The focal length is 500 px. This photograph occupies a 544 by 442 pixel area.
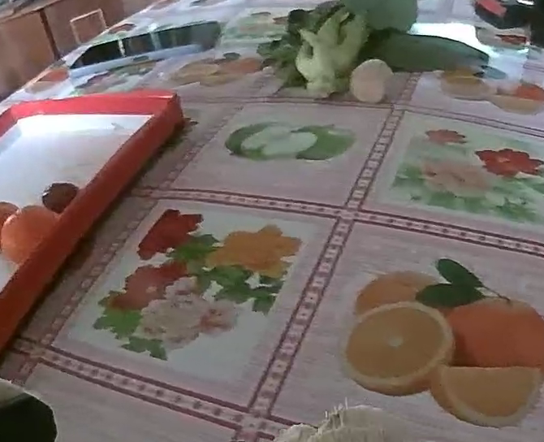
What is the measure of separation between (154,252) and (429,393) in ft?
0.521

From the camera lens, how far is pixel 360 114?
1.107 ft

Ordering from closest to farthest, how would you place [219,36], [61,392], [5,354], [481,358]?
1. [481,358]
2. [61,392]
3. [5,354]
4. [219,36]

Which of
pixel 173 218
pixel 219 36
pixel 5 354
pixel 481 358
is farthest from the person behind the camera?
pixel 219 36

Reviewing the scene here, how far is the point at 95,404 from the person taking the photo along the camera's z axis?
0.194 metres

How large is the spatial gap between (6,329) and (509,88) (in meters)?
0.376

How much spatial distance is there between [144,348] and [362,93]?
0.762 ft

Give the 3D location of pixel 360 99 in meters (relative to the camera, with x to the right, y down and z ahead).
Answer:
(0.062, -0.089, 0.351)

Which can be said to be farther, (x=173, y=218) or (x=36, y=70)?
(x=36, y=70)

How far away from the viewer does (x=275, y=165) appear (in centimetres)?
30.4

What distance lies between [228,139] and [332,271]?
148mm

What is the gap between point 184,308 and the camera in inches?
8.96

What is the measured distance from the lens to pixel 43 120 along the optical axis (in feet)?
1.362

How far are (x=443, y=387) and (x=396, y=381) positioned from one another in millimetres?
19

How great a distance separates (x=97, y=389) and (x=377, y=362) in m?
0.121

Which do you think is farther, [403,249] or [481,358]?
[403,249]

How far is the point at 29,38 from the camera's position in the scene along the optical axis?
141.1 centimetres

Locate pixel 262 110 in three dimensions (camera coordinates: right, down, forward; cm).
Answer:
(-0.8, -8.3, 36.6)

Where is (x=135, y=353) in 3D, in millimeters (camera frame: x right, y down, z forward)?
(-62, 57, 212)

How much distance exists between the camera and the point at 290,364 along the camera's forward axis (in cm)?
19.4

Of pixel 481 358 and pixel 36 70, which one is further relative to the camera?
pixel 36 70

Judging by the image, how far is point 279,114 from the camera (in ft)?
1.167

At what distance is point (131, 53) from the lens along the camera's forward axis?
20.20 inches
